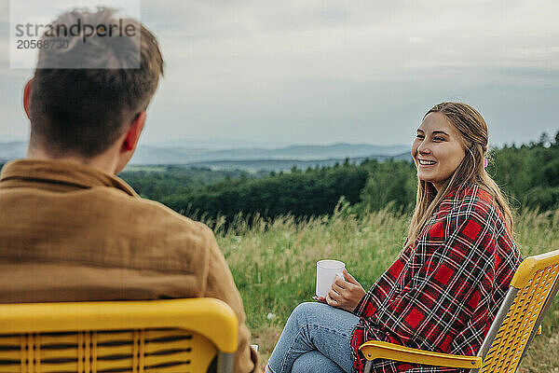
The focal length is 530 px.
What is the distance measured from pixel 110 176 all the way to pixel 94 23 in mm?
288

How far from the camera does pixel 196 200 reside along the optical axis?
10477 millimetres

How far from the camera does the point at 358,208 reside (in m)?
9.41

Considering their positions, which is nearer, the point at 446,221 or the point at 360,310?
the point at 446,221

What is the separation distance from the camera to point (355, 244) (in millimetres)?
4359

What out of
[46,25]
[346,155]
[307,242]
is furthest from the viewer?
[346,155]

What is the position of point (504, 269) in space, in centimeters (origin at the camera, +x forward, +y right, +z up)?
(172, 72, -27)

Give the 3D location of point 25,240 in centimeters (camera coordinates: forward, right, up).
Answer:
(86, -41, -9)

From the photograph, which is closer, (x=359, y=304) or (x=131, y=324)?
(x=131, y=324)

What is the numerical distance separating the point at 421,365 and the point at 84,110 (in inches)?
52.8

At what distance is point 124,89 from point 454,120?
1382 mm

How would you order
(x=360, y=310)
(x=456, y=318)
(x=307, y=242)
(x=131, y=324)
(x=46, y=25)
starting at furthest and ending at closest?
(x=307, y=242)
(x=360, y=310)
(x=456, y=318)
(x=46, y=25)
(x=131, y=324)

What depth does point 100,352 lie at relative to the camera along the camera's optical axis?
87 centimetres

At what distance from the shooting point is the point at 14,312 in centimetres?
80

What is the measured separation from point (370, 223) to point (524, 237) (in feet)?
4.41

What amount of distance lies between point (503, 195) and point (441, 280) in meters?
0.60

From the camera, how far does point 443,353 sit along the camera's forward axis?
1.67 metres

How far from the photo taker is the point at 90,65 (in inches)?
36.6

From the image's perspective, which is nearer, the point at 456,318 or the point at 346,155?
the point at 456,318

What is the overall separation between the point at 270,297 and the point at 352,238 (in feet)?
3.92

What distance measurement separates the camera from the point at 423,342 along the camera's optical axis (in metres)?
1.73

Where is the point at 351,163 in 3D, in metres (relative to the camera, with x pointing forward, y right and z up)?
(11.66, 1.57, 0.50)

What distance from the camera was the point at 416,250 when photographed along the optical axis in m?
1.77
